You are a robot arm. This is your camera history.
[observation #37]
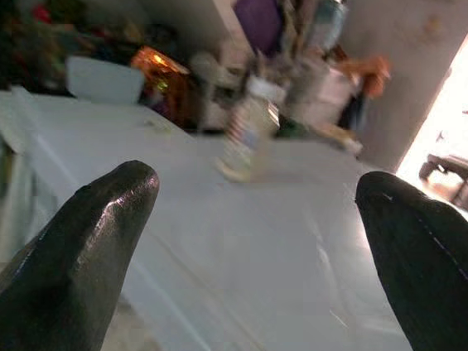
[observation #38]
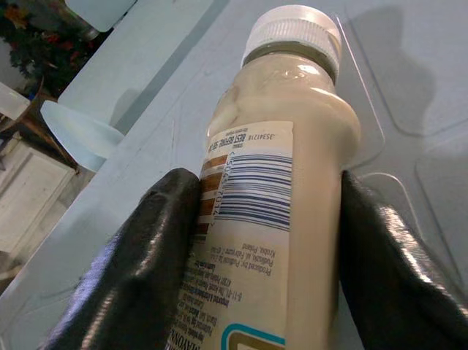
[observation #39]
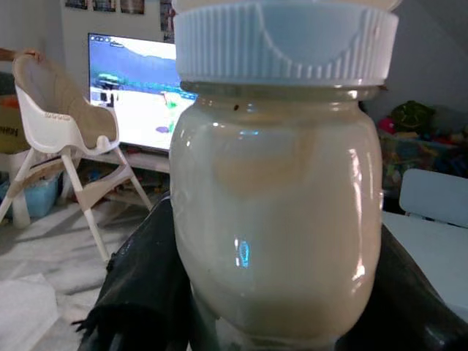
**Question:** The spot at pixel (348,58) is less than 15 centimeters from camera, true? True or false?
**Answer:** True.

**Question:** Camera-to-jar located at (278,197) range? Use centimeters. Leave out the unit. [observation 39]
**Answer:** 6.8

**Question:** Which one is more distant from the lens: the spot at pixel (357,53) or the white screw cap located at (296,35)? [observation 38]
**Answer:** spot at pixel (357,53)

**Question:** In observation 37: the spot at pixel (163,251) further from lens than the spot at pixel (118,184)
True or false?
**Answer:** True.

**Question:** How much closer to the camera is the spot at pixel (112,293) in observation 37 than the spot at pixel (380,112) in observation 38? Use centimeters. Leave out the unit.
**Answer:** 4.0

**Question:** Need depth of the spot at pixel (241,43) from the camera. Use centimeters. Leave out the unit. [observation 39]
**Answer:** 6.4

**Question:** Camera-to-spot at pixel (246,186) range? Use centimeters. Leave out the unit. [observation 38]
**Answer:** 7.8

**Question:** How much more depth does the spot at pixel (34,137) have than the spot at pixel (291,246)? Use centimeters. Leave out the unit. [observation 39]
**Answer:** 110.8

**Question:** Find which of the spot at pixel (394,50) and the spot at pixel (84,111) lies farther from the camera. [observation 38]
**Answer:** spot at pixel (84,111)

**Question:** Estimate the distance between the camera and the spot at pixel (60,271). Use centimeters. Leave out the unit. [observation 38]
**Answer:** 17.6

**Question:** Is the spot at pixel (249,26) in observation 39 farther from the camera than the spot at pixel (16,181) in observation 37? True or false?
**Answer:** False.

